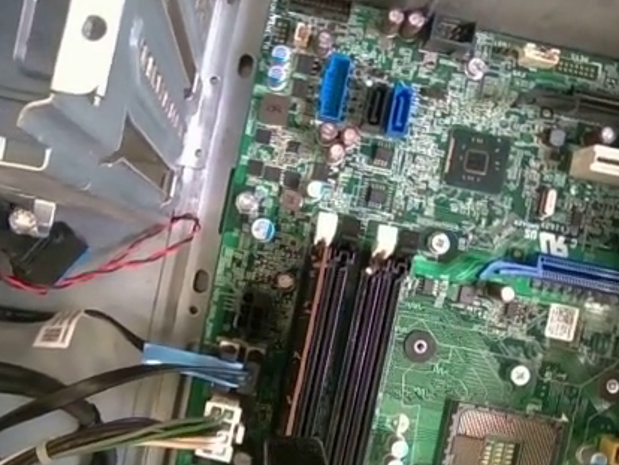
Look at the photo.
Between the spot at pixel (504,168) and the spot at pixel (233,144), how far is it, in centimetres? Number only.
10.2
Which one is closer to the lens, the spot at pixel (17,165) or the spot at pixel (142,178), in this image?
spot at pixel (17,165)
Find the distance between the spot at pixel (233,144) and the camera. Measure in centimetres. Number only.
22.9
